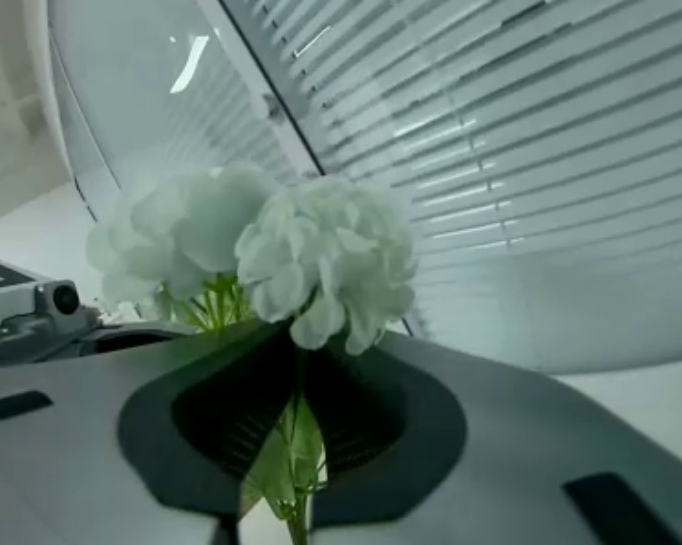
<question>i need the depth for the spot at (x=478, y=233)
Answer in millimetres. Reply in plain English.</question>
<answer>282 mm, roughly.</answer>
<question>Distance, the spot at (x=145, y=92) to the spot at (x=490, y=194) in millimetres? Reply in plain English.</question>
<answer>Approximately 672 mm.</answer>
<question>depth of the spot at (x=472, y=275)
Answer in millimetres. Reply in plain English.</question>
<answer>Somewhere near 320 mm.</answer>
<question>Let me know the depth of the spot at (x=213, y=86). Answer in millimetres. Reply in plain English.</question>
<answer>Approximately 316 mm.</answer>
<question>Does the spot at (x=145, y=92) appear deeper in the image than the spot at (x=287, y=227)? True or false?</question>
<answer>true</answer>
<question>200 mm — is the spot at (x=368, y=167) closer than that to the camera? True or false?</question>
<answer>false</answer>
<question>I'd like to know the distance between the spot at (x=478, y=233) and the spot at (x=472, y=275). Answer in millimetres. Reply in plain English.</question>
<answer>Roughly 58 mm in a straight line.</answer>
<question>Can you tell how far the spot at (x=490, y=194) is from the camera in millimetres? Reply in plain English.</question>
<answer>Approximately 247 mm.</answer>
